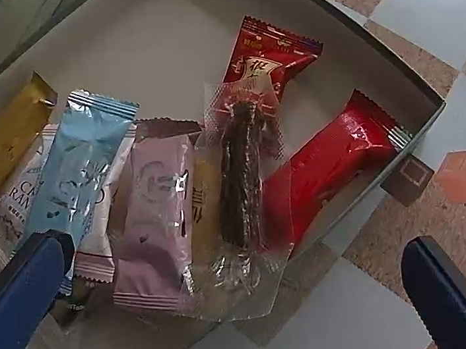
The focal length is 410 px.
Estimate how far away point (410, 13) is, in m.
0.233
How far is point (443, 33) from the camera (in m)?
0.223
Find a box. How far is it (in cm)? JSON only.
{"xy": [150, 37], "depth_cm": 26.3}
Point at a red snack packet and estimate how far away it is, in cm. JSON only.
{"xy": [264, 49], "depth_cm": 22.4}
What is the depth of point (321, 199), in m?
0.186
